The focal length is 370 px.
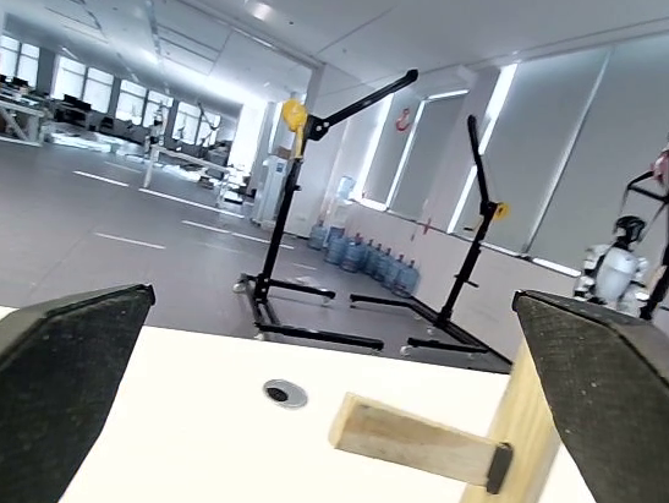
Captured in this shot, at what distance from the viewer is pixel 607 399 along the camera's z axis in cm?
6.3

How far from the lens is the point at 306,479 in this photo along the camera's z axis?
1.081 ft

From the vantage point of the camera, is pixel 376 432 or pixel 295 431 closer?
pixel 376 432

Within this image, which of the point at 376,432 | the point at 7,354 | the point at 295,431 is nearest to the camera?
the point at 7,354

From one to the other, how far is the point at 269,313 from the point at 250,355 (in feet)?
6.31

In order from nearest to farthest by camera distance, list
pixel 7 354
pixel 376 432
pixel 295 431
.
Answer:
pixel 7 354 < pixel 376 432 < pixel 295 431

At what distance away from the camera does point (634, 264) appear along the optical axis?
189.3 centimetres

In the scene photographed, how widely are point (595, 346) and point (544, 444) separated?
0.15m

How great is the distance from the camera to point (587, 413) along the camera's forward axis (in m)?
0.07

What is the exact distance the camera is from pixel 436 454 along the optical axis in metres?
0.18

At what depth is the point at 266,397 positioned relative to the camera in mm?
423

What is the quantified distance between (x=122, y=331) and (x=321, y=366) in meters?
0.47

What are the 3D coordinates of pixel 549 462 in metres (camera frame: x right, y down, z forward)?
(0.108, 0.105, 0.180)

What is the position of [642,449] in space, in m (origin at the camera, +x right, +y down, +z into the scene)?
(0.048, 0.031, 0.056)

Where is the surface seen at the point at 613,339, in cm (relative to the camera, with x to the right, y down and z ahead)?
(4.7, 1.5, 6.2)

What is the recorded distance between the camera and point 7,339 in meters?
0.06

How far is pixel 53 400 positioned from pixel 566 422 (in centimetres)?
9.8

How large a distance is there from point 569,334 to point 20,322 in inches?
3.96

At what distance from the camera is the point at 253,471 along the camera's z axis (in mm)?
318

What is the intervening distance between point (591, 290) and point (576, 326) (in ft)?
7.50

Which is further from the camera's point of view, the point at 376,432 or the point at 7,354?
the point at 376,432

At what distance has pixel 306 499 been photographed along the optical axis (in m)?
0.31
